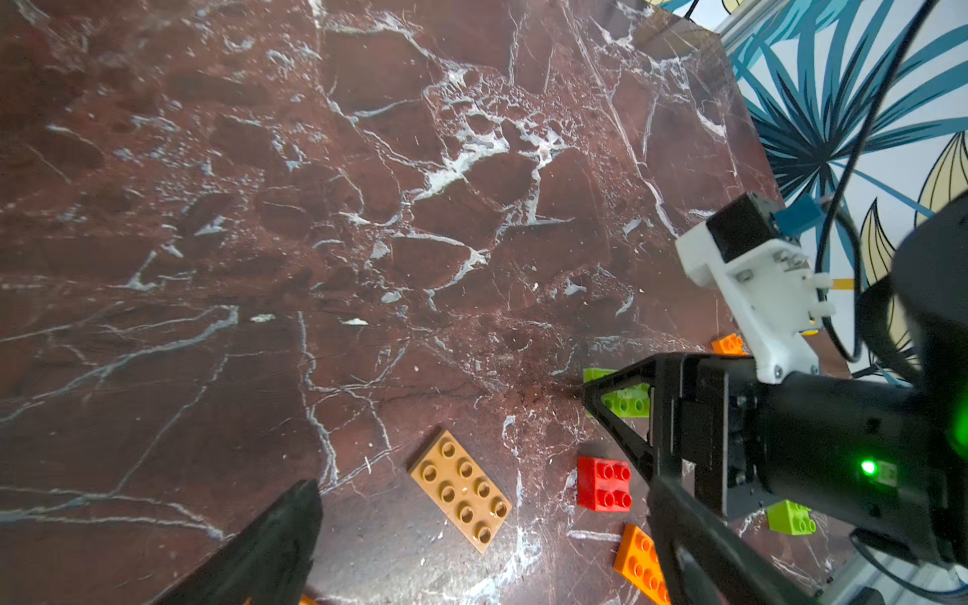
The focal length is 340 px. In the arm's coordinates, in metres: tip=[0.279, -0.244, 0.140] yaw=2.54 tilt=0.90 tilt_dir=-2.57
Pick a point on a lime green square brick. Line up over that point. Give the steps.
Lime green square brick: pixel (788, 518)
Going straight down, the gripper lands at: (388, 459)
Error right in the picture ≈ 0.369 m
Error up in the picture ≈ -0.057 m
Picture right, in the arm's axes = (cos(yaw), sin(yaw)) = (cos(2.54), sin(2.54)) = (-0.824, 0.566)
Picture up, in the arm's axes = (-sin(yaw), cos(yaw)) = (-0.566, -0.824)
Move = error right · picture right + error up · picture up = 0.369 · (-0.824, 0.566) + (-0.057) · (-0.566, -0.824) = (-0.272, 0.256) m
Goal = tip + move = (0.279, -0.244) + (-0.272, 0.256) = (0.007, 0.012) m
Length of the move = √((-0.272)² + 0.256²) = 0.374 m
Lined up already (within 0.02 m)? 0.374 ≥ 0.02, so no
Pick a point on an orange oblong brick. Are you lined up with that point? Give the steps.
Orange oblong brick: pixel (637, 559)
Going straight down, the gripper lands at: (388, 459)
Error right in the picture ≈ 0.181 m
Error up in the picture ≈ -0.067 m
Picture right, in the arm's axes = (cos(yaw), sin(yaw)) = (cos(2.54), sin(2.54)) = (-0.824, 0.566)
Picture up, in the arm's axes = (-sin(yaw), cos(yaw)) = (-0.566, -0.824)
Move = error right · picture right + error up · picture up = 0.181 · (-0.824, 0.566) + (-0.067) · (-0.566, -0.824) = (-0.111, 0.158) m
Goal = tip + move = (0.279, -0.244) + (-0.111, 0.158) = (0.168, -0.086) m
Length of the move = √((-0.111)² + 0.158²) = 0.193 m
Lined up (within 0.02 m)? 0.193 ≥ 0.02, so no
